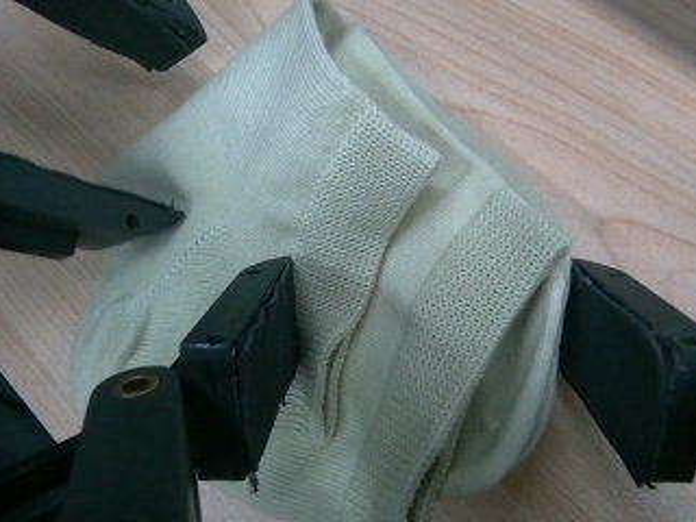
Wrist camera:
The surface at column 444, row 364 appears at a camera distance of 7.7 cm.
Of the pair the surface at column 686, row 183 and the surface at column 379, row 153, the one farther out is the surface at column 686, row 183.
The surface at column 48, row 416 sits 13.0 cm from the camera.
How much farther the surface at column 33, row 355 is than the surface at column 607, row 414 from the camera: 6.3 cm.
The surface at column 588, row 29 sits 11.9 cm from the camera.
